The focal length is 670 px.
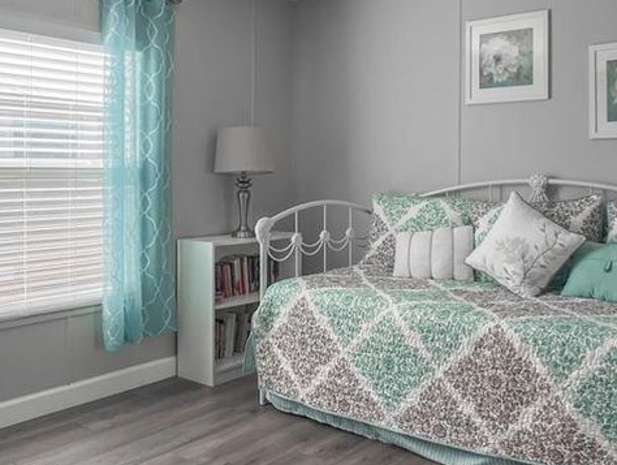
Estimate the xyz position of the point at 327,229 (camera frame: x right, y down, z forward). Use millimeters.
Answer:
(127, -26, 4391)

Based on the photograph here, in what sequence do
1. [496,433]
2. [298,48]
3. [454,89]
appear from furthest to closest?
1. [298,48]
2. [454,89]
3. [496,433]

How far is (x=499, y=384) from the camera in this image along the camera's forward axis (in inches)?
99.4

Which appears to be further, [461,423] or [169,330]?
[169,330]

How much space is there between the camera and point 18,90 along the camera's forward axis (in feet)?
10.1

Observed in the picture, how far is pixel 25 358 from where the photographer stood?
322 cm

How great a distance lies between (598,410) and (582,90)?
172 cm

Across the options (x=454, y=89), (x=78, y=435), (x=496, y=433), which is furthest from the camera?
(x=454, y=89)

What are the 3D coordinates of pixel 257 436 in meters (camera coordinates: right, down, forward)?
(-0.22, 0.88, 3.02)

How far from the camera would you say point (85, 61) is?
3.34 metres

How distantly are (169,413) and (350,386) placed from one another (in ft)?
3.07

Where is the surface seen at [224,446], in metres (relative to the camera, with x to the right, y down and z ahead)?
(-0.35, 0.89, 2.93)

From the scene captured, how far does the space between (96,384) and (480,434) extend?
1.95m

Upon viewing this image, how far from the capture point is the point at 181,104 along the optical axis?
3.80 metres

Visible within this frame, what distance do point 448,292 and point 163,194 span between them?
1624 millimetres

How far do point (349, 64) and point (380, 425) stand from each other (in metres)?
2.32

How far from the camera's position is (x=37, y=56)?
3.15m

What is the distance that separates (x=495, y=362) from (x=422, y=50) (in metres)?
2.07

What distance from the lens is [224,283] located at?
379 centimetres

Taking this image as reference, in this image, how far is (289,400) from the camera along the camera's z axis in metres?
3.26

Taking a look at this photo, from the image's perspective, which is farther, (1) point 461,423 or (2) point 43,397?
(2) point 43,397

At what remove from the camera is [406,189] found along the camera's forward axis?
4.02m

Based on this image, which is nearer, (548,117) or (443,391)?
(443,391)
